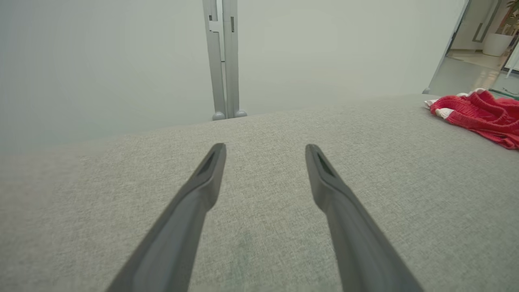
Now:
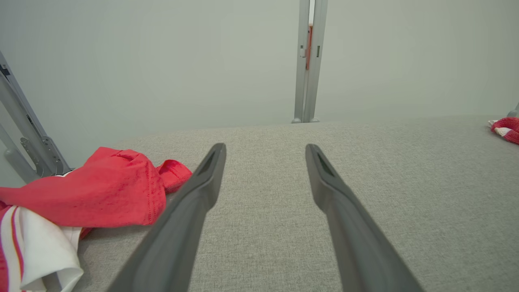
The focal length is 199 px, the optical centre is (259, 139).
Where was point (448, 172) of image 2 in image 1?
[408, 183]
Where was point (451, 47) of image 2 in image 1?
[375, 24]
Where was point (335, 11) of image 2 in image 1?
out of view
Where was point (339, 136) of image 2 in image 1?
[257, 140]
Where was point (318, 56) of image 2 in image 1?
[233, 30]
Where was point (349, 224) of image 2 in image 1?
on the gripper
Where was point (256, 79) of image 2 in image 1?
[153, 63]
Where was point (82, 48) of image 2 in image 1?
out of view
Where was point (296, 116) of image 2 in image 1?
[217, 109]
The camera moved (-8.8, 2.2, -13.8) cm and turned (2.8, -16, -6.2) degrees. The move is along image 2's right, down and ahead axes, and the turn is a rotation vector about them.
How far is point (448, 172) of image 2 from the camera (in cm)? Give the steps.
Same point in image 1: (408, 183)
Lens distortion: too large to triangulate
Depth by eye ≈ 28.2 cm
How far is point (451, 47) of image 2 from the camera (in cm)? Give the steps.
Same point in image 1: (375, 24)
Lens distortion: too large to triangulate
Depth by eye ≈ 65.6 cm
